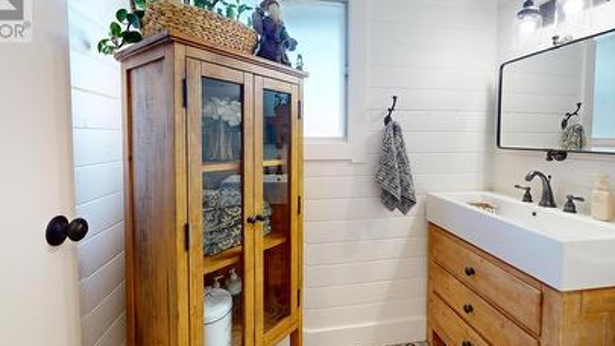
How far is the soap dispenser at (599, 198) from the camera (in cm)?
114.3
